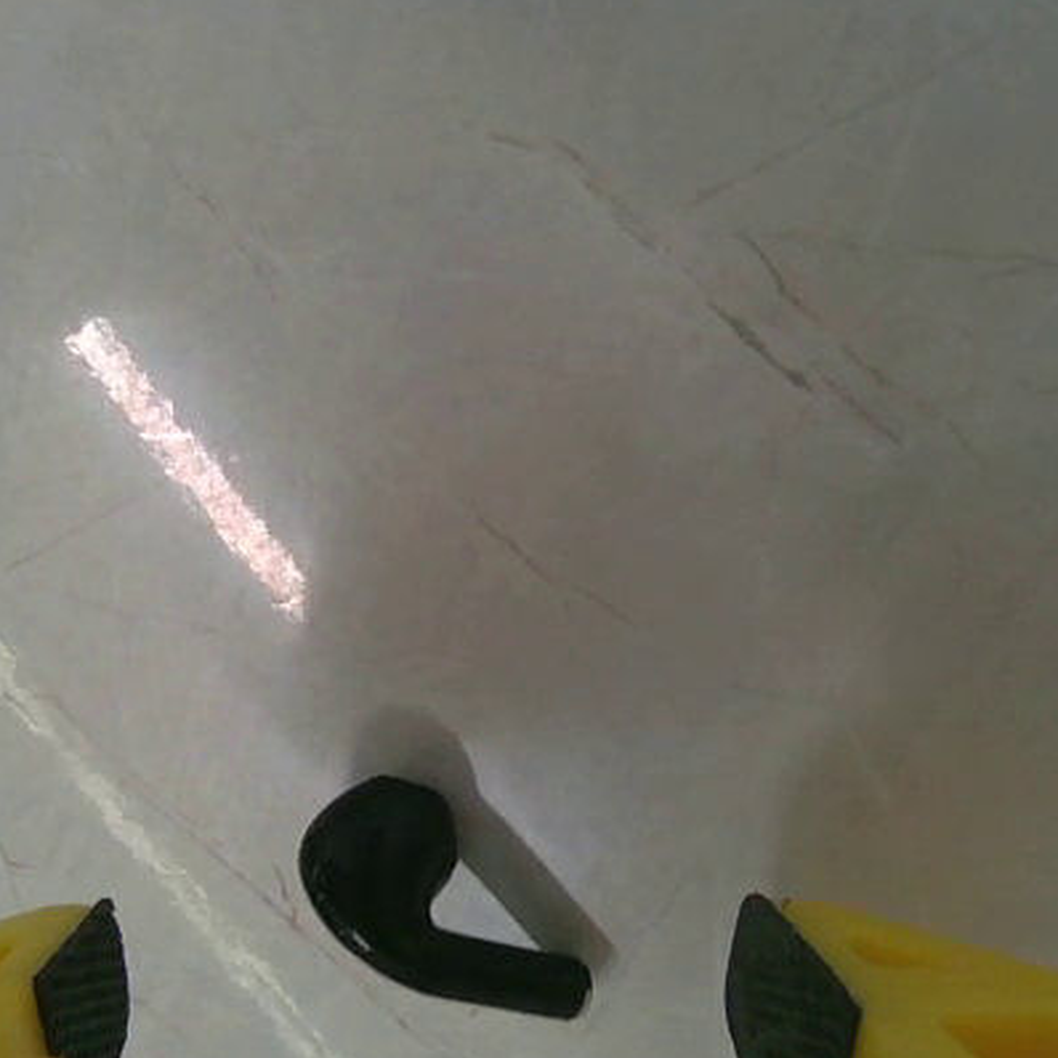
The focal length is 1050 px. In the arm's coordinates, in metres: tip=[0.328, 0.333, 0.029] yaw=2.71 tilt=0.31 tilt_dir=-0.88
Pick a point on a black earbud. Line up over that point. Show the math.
Black earbud: at (378, 875)
Going straight down, the gripper lands at: (452, 889)
Error right in the picture ≈ -0.007 m
Error up in the picture ≈ 0.002 m
Picture right, in the arm's axes = (cos(yaw), sin(yaw)) = (cos(2.71), sin(2.71)) = (-0.908, 0.418)
Picture up, in the arm's axes = (-sin(yaw), cos(yaw)) = (-0.418, -0.908)
Move = error right * picture right + error up * picture up = -0.007 * (-0.908, 0.418) + 0.002 * (-0.418, -0.908) = (0.006, -0.005) m
New position = tip + move = (0.328, 0.333) + (0.006, -0.005) = (0.334, 0.328) m
Length of the move = sqrt(0.006^2 + (-0.005)^2) = 0.008 m
Already lined up (within 0.02 m)? 0.008 < 0.02, so yes
